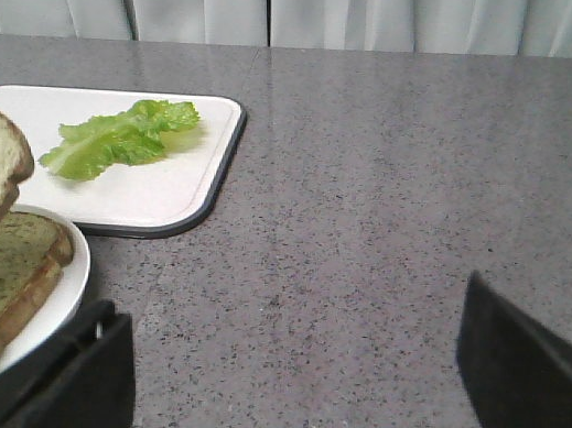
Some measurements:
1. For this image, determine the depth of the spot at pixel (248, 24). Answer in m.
0.741 m
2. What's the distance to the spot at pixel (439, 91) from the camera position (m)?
0.633 m
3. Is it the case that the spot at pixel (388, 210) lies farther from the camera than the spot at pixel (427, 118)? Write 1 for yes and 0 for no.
0
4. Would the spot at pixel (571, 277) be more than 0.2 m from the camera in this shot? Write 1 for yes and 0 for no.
1
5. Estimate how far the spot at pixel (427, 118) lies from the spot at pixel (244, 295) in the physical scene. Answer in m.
0.320 m
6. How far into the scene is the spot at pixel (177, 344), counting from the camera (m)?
0.337 m
